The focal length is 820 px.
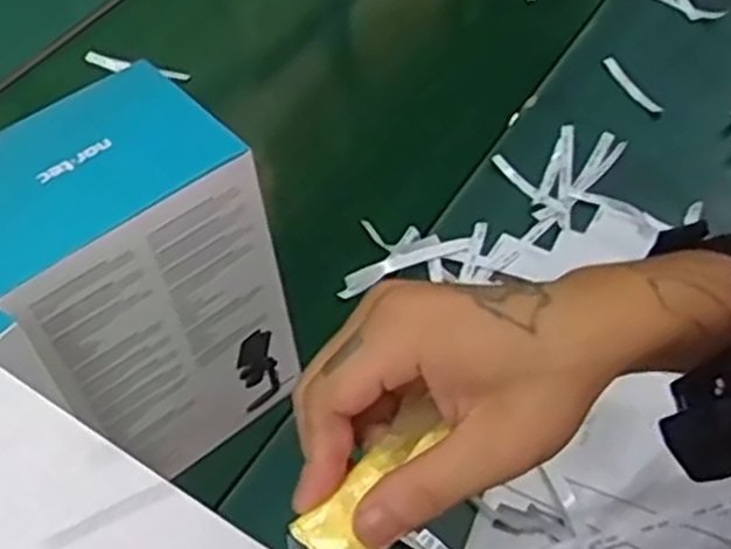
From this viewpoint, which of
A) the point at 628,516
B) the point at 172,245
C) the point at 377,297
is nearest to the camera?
the point at 377,297

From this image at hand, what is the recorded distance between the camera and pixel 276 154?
77.27 inches

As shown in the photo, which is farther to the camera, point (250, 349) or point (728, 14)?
point (728, 14)

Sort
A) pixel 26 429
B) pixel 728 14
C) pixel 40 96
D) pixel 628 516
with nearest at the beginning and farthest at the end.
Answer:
1. pixel 26 429
2. pixel 628 516
3. pixel 728 14
4. pixel 40 96

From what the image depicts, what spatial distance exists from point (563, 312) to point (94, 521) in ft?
0.57

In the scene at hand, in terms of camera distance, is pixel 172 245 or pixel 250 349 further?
pixel 250 349

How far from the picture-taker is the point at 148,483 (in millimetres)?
273

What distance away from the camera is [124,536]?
26.5 cm

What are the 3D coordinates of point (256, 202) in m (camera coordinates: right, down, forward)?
(-0.061, -0.040, 0.458)

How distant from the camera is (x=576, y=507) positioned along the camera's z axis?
20.44 inches

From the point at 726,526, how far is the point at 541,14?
91.6 centimetres

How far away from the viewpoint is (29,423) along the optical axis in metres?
0.26

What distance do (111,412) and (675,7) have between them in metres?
0.72

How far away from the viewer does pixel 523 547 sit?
0.51 metres

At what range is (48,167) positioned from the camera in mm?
433

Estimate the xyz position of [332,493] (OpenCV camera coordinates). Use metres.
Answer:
(-0.012, 0.078, 0.292)

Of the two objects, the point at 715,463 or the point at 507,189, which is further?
the point at 507,189

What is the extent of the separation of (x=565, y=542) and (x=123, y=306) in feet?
0.98

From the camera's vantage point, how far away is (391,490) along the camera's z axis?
0.919 feet

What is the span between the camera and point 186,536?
0.27m

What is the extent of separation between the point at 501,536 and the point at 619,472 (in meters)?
0.09

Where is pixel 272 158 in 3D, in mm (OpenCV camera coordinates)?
(-222, -277, 1967)

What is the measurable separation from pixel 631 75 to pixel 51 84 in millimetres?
807
